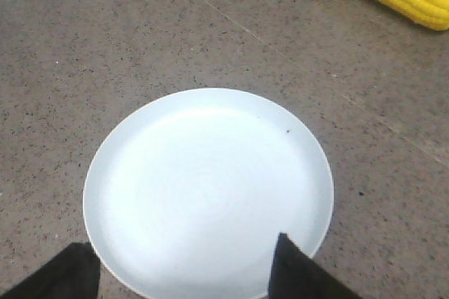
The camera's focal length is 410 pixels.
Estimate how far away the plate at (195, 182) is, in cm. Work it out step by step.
Actual span ≈ 18.3 cm
Edges: (113, 275), (298, 119)
Span in pixels = √((298 − 113)² + (275 − 119)²) = 242 px
Distance = focal length × actual span ÷ span in pixels = 410 × 18.3 ÷ 242 = 31.0 cm
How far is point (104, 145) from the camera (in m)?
0.330
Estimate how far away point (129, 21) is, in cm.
42.8
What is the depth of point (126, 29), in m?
0.422
